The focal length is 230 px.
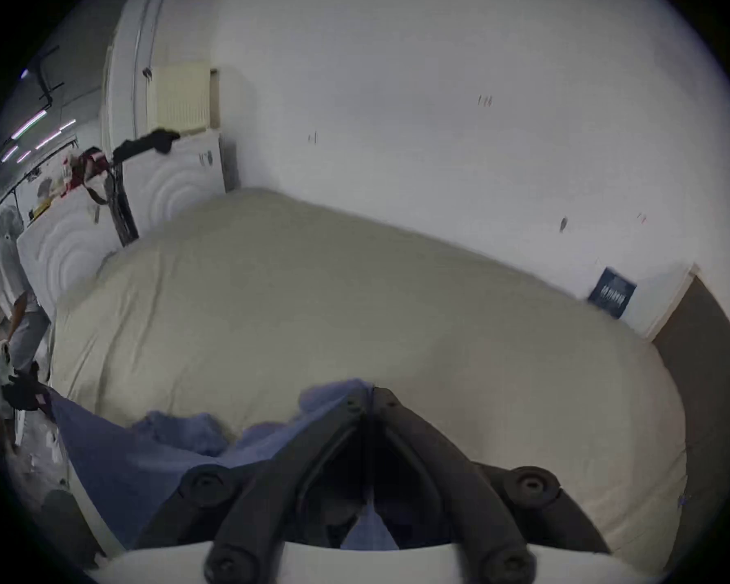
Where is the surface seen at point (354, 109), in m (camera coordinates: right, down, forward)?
(-0.045, -0.655, 0.663)

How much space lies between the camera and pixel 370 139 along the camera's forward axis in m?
0.70

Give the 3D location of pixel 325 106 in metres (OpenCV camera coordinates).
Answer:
(-0.159, -0.716, 0.701)

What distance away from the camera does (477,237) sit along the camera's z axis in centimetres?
69.9

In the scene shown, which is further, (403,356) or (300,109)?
(300,109)

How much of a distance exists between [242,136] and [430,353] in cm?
139.3

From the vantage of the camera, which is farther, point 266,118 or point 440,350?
point 266,118

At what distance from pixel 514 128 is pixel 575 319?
0.57m

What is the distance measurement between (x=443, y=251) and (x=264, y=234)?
0.56 meters

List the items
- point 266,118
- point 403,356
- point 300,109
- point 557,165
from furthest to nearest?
point 266,118 > point 300,109 > point 557,165 > point 403,356

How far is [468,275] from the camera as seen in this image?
57.6cm

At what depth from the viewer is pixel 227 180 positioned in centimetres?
111.5

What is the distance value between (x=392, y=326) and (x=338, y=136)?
75.1 centimetres

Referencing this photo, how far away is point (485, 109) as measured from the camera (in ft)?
1.55

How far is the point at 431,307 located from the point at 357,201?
1.905ft

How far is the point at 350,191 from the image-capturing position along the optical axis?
861 mm

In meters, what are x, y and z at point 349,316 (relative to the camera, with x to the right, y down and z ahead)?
(-0.029, 0.046, 0.433)

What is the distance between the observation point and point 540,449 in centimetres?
22.8

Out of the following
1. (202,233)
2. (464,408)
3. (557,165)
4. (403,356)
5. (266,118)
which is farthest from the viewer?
(266,118)

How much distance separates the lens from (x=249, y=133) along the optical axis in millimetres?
952

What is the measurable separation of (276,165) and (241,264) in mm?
711

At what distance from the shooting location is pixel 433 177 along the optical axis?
0.67 metres

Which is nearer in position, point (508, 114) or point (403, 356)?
point (403, 356)
